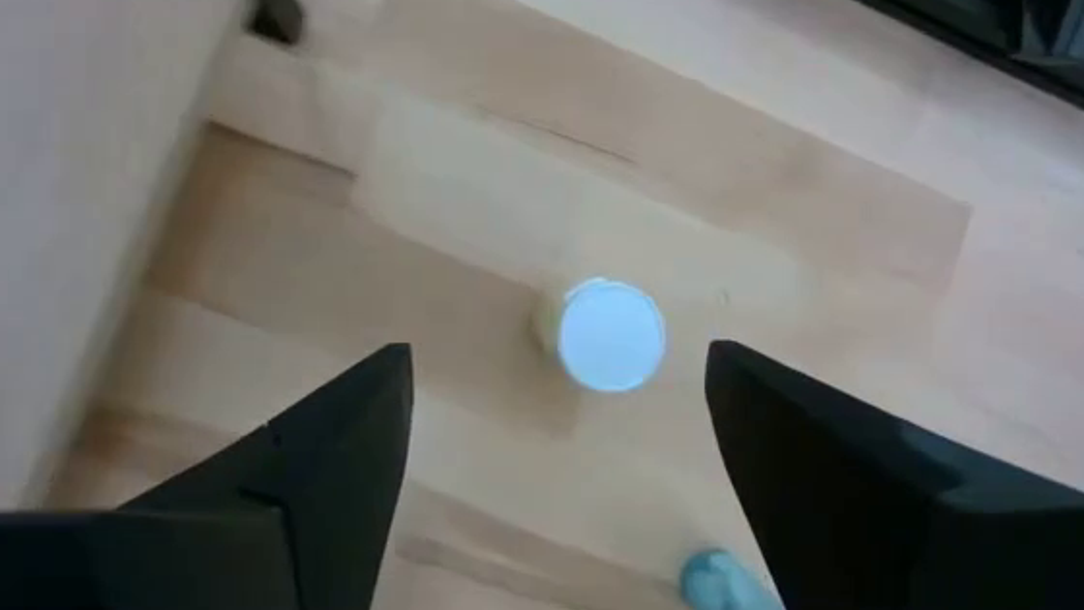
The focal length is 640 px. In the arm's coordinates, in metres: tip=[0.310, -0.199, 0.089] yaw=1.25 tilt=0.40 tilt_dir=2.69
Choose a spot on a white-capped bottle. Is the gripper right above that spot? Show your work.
White-capped bottle: pixel (610, 335)
Where the gripper would land: (548, 352)
Gap right in the picture: about 0.015 m
Gap up in the picture: about 0.004 m
Picture right, in the arm's axes = (cos(yaw), sin(yaw)) = (cos(1.25), sin(1.25)) = (0.315, 0.949)
Picture up, in the arm's axes = (-sin(yaw), cos(yaw)) = (-0.949, 0.315)
Move = gap right * picture right + gap up * picture up = 0.015 * (0.315, 0.949) + 0.004 * (-0.949, 0.315) = (0.001, 0.015) m
Goal = tip + move = (0.310, -0.199) + (0.001, 0.015) = (0.311, -0.184) m
Distance to move = sqrt(0.001^2 + 0.015^2) = 0.015 m
Lined up (within 0.02 m)? 0.015 < 0.02, so yes
